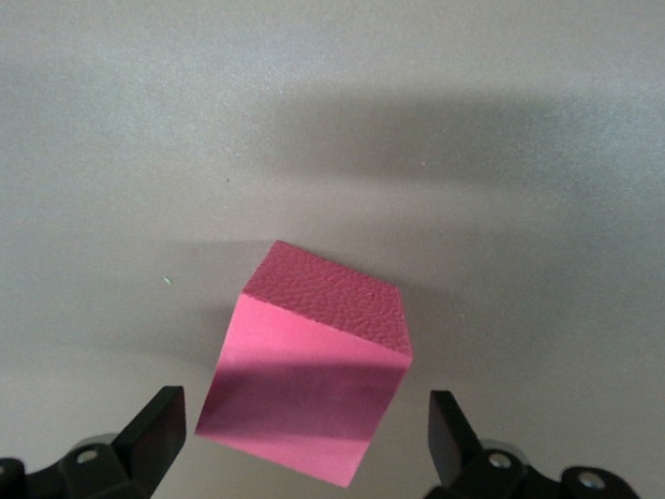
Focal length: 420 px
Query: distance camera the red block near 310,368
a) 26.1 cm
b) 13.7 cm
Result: b
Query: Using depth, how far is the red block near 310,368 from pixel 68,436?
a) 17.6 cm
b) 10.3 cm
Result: a
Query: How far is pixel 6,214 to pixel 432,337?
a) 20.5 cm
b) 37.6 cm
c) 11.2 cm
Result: a
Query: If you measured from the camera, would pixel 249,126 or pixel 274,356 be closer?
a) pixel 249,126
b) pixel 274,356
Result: b
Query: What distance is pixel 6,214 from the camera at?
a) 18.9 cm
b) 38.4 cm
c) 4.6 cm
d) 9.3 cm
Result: a
